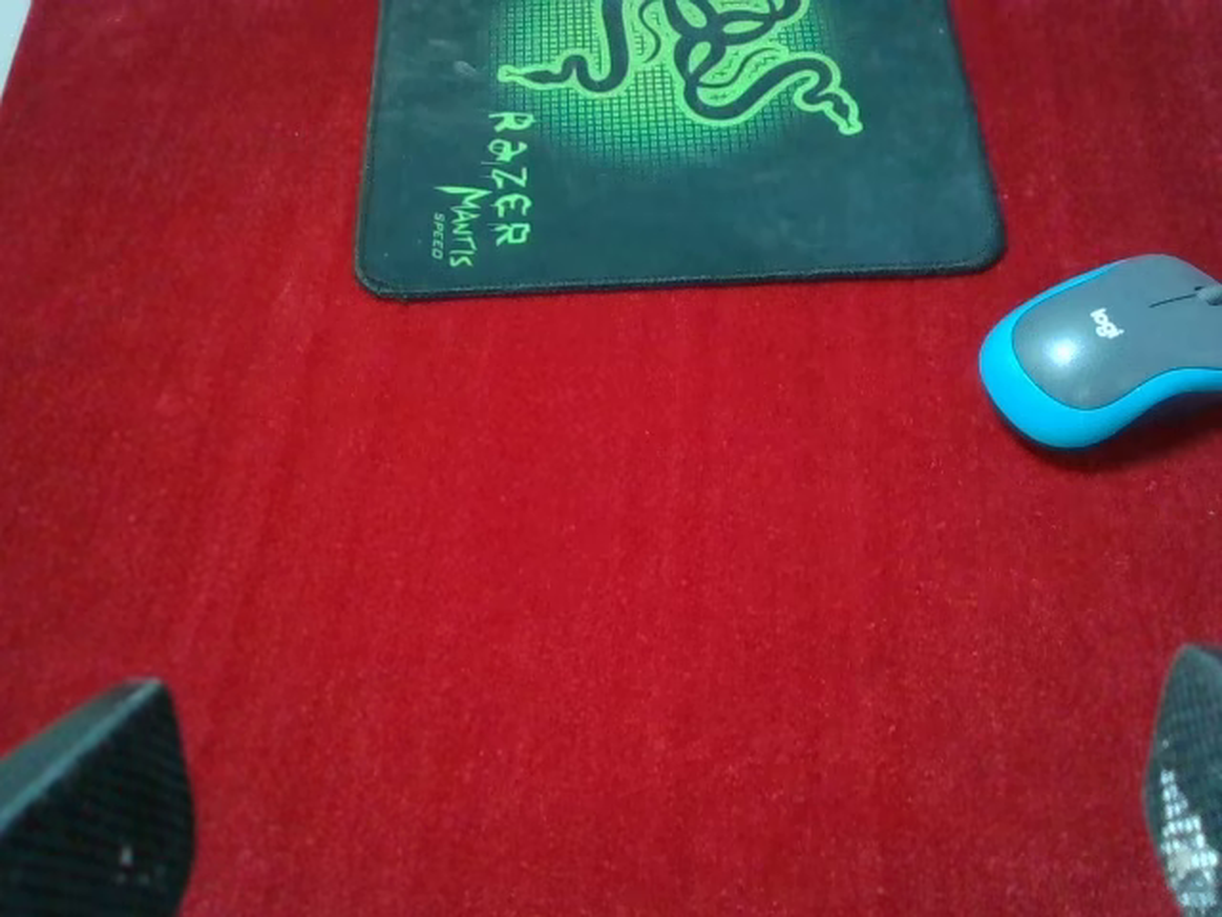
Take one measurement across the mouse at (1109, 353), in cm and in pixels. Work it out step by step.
Actual size ≈ 5.3 cm
Edge pixels: (1078, 278), (1137, 419)
Apparent size = √((1137 − 1078)² + (419 − 278)²) = 153 px
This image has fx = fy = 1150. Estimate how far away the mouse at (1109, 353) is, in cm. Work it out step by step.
Depth = focal length × actual size ÷ apparent size = 1150 × 5.3 ÷ 153 = 39.8 cm
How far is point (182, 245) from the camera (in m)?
0.451
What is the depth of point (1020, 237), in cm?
44.4
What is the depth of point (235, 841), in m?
0.089
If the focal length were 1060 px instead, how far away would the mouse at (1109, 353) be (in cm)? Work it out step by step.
Depth = focal length × actual size ÷ apparent size = 1060 × 5.3 ÷ 153 = 36.7 cm
